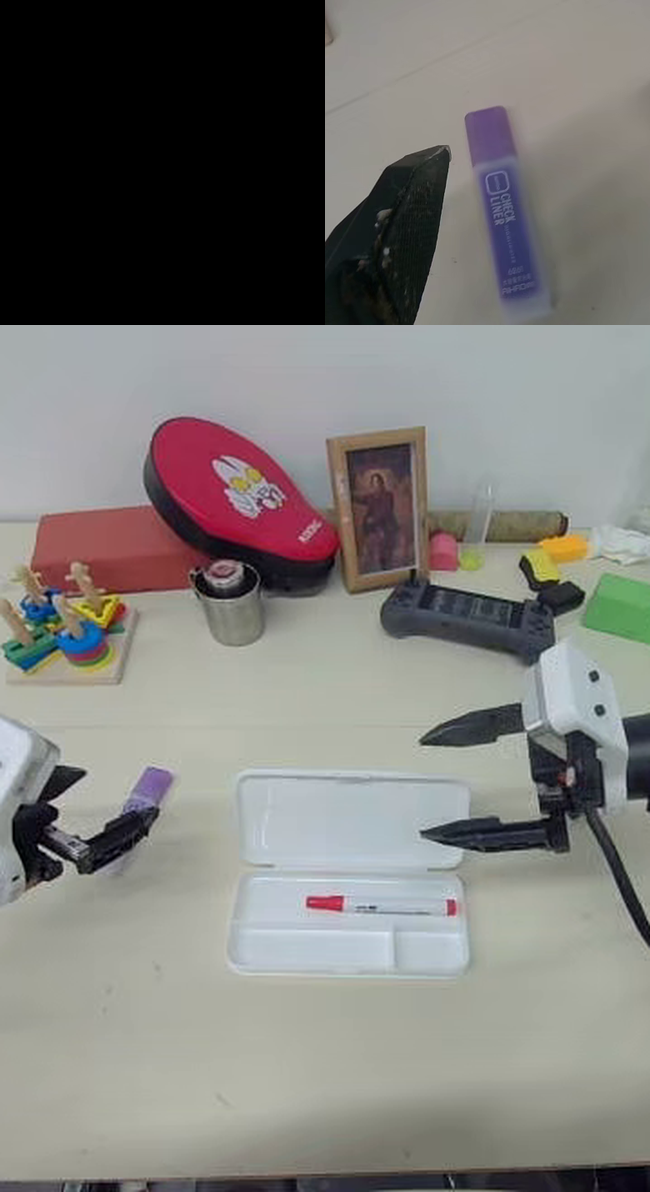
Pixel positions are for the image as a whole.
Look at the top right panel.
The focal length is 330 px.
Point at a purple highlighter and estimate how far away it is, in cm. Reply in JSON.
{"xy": [505, 217], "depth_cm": 17.3}
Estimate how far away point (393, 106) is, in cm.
23.4
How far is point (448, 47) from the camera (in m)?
0.254
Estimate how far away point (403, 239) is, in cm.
6.7
